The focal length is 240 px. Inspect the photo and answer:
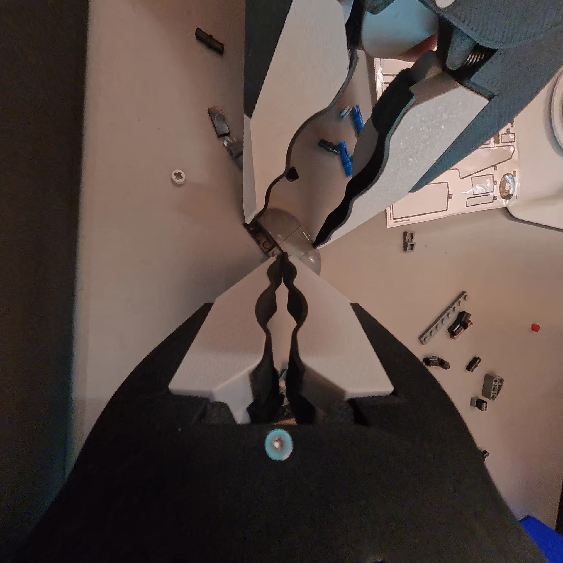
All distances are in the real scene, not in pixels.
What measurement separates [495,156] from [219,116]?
23.9 cm

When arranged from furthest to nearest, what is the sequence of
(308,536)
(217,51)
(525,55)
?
(217,51) > (525,55) > (308,536)

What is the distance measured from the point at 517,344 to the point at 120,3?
1.359 ft

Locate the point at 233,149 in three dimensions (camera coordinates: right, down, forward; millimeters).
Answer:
(-30, -81, 145)

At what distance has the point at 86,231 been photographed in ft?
0.434

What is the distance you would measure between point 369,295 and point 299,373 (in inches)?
5.37

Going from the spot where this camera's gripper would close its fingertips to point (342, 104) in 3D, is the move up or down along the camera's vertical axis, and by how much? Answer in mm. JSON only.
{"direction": "up", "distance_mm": 113}

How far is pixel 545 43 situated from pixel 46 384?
24.0cm

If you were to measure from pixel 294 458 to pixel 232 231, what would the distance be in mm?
132

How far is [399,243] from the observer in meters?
0.194

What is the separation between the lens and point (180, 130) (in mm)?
142

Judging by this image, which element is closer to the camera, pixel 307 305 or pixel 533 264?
pixel 307 305

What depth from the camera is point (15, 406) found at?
11.3 cm

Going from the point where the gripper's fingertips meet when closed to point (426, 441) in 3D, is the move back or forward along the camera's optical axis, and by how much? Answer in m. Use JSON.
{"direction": "back", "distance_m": 0.099}

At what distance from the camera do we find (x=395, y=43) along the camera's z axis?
0.299 ft

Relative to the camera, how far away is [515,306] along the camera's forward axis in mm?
241

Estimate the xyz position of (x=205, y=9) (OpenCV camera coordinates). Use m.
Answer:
(-0.045, -0.161, 0.140)

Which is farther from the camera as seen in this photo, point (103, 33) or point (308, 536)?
point (103, 33)

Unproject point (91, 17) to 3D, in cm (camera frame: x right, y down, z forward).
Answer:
(-10.1, -14.0, 12.5)

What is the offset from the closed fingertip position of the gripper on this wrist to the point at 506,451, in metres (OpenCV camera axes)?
(0.242, 0.198, 0.102)

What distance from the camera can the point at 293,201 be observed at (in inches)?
6.53

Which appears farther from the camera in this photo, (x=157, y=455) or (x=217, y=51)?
(x=217, y=51)

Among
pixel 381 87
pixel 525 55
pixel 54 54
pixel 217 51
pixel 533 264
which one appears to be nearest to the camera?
pixel 525 55

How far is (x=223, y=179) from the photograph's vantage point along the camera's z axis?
151 mm

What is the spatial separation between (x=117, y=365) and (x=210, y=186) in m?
0.123

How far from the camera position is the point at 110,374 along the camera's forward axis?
0.461 ft

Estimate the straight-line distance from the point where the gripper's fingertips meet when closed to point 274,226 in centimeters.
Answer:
2.3
